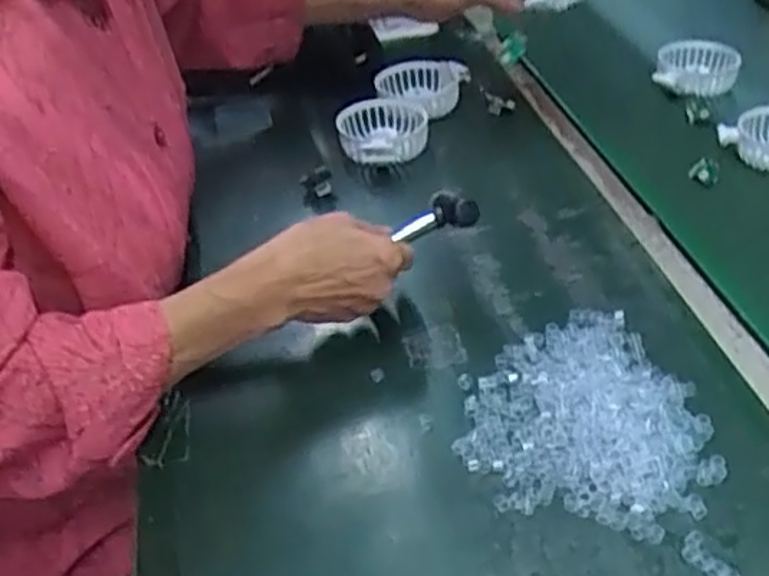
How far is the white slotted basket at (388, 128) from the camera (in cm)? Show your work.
Edge pixels: (335, 128), (429, 128)
Actual size: about 9.5 cm
Size in the image = 429 - 335 = 94 px
Focal length: about 830 px
Distance = focal length * actual size / size in the image = 830 * 9.5 / 94 = 83.9 cm
